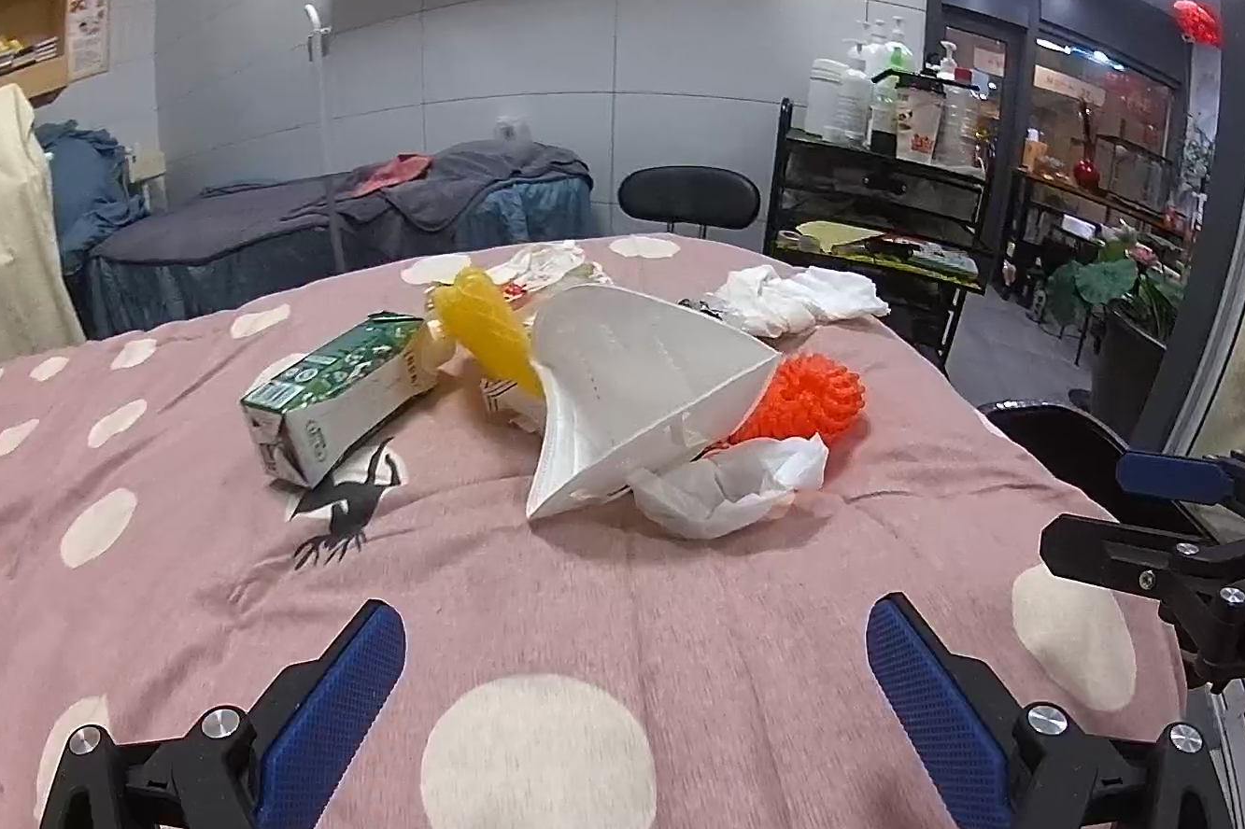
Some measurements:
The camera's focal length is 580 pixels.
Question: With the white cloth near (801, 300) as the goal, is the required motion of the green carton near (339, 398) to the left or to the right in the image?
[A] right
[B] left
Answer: [A]

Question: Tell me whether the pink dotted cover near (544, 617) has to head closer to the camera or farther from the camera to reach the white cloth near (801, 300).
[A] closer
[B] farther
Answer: [B]

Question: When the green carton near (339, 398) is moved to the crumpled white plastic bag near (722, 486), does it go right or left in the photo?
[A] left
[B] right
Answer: [B]

